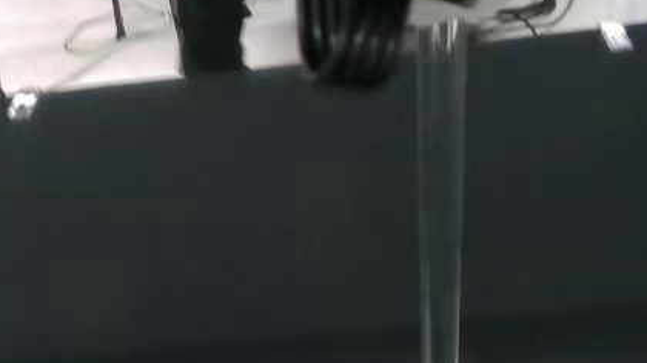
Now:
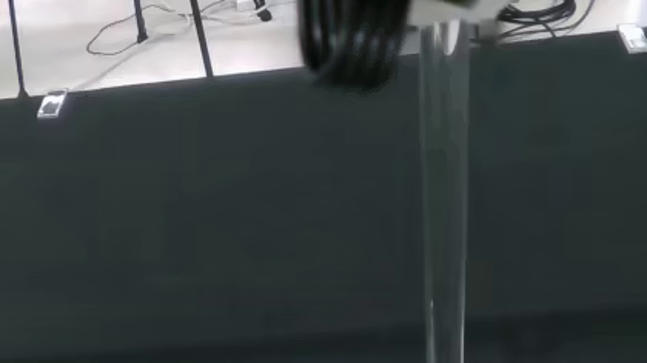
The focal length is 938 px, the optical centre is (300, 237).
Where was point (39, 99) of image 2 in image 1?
[9, 98]
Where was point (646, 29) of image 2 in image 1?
[628, 27]
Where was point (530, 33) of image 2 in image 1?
[511, 30]
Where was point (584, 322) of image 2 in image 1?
[564, 319]
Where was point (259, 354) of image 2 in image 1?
[232, 355]
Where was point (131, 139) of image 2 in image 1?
[103, 135]
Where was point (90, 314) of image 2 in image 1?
[58, 315]
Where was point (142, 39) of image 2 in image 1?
[120, 37]
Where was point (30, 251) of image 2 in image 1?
out of view
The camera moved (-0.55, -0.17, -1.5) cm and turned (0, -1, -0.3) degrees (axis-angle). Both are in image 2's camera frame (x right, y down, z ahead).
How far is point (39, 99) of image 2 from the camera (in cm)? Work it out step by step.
In image 1: (9, 98)
Lens distortion: small
Corrected for the turn = (9, 98) rotated by (0, 1, 0.3) degrees = (28, 97)
Parallax in x = 28 − 39 = -11 px
Pixels from centre = 28 − 300 = -272 px
Depth = (focal length × move right − pixels from centre × move ahead) ÷ parallax = (938 × (-0.55) − (-272) × (-1.5)) ÷ (-11) = (-515.9 − 408) ÷ (-11) = -923.9 ÷ (-11) = 84.0 cm
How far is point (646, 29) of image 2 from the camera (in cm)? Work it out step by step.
In image 1: (628, 27)
Lens distortion: small
Corrected for the turn = (628, 27) rotated by (0, 1, 0.3) degrees = (648, 27)
Parallax in x = 648 − 646 = 2 px, too small to triangulate
Depth by eye ≈ 81.1 cm
